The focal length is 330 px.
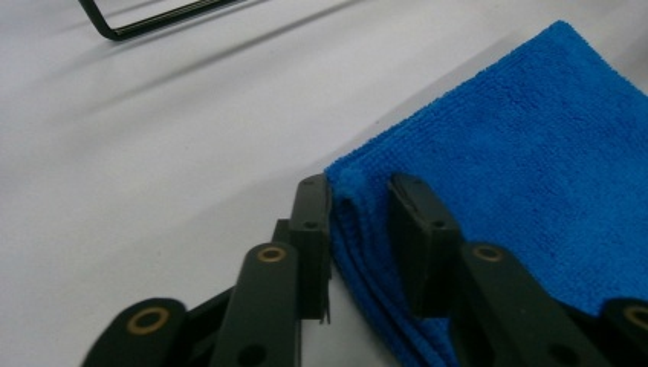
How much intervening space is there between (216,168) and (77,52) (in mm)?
71

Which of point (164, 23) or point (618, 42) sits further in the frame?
point (618, 42)

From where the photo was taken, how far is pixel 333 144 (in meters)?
0.127

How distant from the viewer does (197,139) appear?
118 millimetres

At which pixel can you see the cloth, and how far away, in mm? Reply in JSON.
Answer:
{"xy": [521, 153], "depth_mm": 113}

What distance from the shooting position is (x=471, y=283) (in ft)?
0.200

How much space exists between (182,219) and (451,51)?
0.461ft

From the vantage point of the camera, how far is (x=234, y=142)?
0.395 ft

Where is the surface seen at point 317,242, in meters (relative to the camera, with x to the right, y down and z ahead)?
(-0.002, 0.012, 0.071)

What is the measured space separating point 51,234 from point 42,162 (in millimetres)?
25

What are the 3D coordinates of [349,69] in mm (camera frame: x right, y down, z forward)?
(11, -49, 143)

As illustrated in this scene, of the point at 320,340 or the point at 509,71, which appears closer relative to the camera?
the point at 320,340

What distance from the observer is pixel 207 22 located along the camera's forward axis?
140mm

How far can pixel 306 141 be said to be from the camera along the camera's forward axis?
4.95 inches

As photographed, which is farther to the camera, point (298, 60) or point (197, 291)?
point (298, 60)

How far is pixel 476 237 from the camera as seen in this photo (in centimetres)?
9.7

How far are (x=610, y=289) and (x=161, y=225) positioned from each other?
13.7 cm

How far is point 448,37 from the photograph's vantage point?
0.532ft
